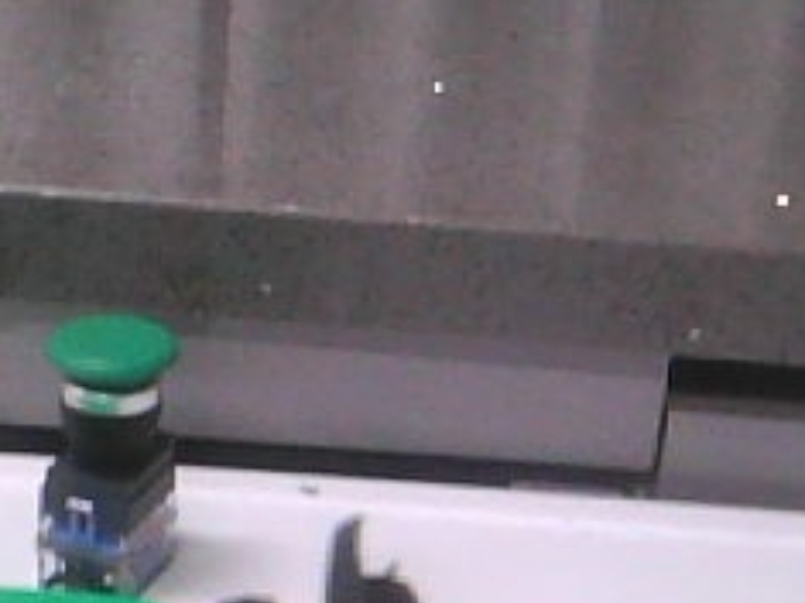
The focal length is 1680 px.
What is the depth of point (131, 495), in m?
0.479
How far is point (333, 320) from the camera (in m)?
0.542
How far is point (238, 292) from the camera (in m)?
0.540
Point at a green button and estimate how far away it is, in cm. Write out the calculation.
Location: (104, 351)
Edges: (49, 354), (176, 354)
Apparent span = 176 − 49 = 127 px
True span ≈ 3.5 cm
Distance from the camera = focal length × true span ÷ apparent span = 1680 × 3.5 ÷ 127 = 46.3 cm
